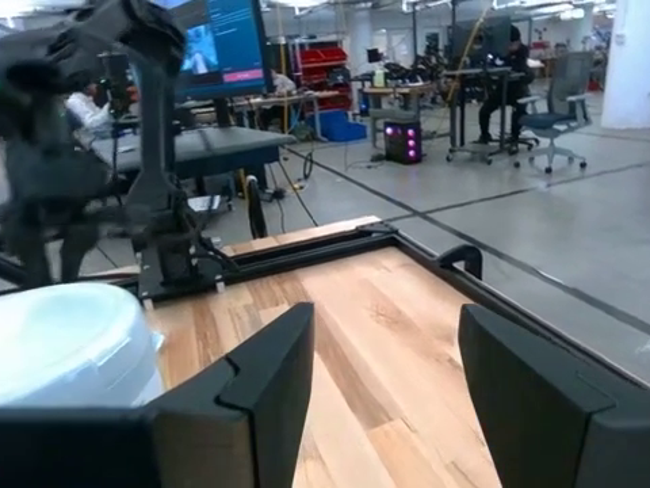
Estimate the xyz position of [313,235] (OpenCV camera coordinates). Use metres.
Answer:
(-0.021, -0.017, 0.851)

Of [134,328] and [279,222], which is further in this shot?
[279,222]

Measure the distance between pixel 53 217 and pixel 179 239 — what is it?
26.6 centimetres

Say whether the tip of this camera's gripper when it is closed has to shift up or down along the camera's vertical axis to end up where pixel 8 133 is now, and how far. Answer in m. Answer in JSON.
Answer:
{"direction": "up", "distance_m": 0.113}

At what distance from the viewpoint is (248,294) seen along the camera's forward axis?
2.204ft

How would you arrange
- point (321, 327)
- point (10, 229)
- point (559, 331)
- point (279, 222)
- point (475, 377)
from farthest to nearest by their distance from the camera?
point (279, 222), point (321, 327), point (559, 331), point (10, 229), point (475, 377)

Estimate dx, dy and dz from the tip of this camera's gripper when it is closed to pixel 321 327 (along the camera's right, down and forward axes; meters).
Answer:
(-0.019, 0.088, 0.457)

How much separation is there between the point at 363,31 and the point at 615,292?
14.810 feet

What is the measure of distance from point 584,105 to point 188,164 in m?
4.320

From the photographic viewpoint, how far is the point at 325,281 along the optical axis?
689 millimetres

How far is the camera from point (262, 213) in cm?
162.1

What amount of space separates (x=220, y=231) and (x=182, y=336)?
2843mm

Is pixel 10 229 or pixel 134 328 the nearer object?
pixel 134 328

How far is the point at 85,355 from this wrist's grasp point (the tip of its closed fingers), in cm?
13.1

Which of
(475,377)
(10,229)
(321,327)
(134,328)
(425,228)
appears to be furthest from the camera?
(425,228)

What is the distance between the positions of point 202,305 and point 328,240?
26.0 cm

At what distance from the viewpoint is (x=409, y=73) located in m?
5.260

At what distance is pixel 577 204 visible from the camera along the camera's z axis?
3.346m

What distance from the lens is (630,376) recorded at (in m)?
0.396

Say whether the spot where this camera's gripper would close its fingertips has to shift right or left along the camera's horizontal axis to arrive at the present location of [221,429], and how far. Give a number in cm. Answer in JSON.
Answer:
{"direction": "left", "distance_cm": 2.8}

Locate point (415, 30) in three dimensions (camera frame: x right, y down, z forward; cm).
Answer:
(106.9, -252.6, 515.3)

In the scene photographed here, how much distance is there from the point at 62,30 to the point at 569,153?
16.126 ft

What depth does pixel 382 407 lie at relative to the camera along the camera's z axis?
0.423 m

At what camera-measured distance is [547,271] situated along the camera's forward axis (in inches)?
95.65

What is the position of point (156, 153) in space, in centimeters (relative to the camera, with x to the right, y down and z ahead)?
(-23.7, -12.7, 62.9)

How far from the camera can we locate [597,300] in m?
2.100

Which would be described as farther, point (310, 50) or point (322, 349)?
point (310, 50)
